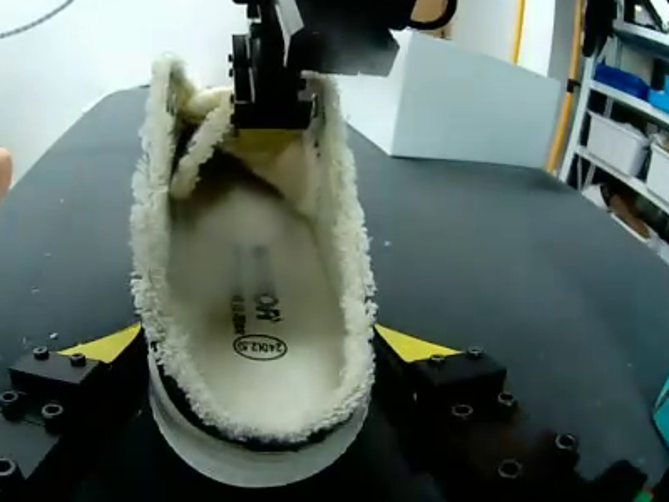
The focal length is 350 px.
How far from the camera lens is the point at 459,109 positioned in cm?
38.0

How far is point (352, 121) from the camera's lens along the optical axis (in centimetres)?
47.5

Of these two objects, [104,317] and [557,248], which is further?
[557,248]

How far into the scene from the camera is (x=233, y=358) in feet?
0.336

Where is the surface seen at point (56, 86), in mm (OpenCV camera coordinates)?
(-1178, -698, 1044)

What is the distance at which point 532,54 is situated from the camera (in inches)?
44.22

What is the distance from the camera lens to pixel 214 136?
0.423 ft

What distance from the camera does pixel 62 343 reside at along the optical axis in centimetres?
11.2

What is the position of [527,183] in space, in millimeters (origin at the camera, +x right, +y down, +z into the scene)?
(259, -78, 410)

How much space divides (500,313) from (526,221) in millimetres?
157

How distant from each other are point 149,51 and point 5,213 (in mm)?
1363

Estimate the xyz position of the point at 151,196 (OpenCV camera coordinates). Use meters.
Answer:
(-0.056, -0.016, 0.097)

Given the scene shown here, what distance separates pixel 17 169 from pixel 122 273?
1760 mm

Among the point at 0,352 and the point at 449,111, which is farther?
the point at 449,111

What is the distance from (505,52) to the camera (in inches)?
48.47

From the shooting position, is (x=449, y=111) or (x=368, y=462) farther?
(x=449, y=111)

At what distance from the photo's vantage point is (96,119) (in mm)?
370

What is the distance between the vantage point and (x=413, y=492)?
0.099 m

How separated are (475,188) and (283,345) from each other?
30.6cm

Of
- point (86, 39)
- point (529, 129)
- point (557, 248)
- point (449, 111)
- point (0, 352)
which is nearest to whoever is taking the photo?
point (0, 352)

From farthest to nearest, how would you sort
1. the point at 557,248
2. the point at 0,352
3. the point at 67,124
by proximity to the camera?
the point at 67,124
the point at 557,248
the point at 0,352

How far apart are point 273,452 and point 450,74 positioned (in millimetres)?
394

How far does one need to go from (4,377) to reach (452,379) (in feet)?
0.511
